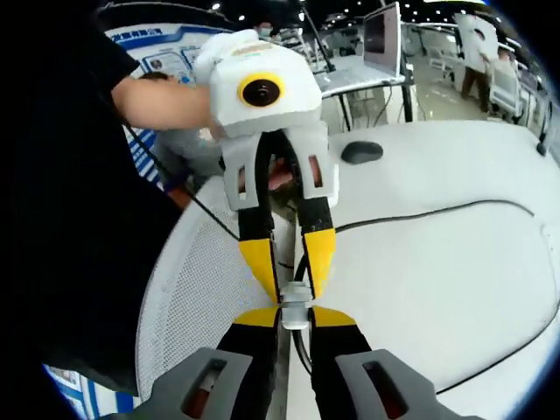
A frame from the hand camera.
Tell me if the surface at (254, 160) is beyond 300 millimetres from the camera. Answer yes or no.
Answer: No.
Depth ordering question: the surface at (153, 322) in front of the surface at (219, 75) relative to the camera? Answer yes or no.
Answer: No.
In this picture, how far from the camera is the surface at (358, 79)? Tell me briefly.
Answer: Roughly 383 millimetres.
distance camera the surface at (367, 110)
Tell me briefly.
Answer: Close to 1897 millimetres.
Does the camera see the surface at (297, 249) at a greater distance than the surface at (353, 147)? Answer yes or no.
Answer: No.
distance from the surface at (219, 75) to the surface at (353, 147)? Tell me briefly.
Answer: It's about 366 millimetres.
How far would I have to move to get from the surface at (254, 160) to the surface at (297, 249) in a straight line? Tell me briefly.
Answer: About 204 millimetres, straight-line.
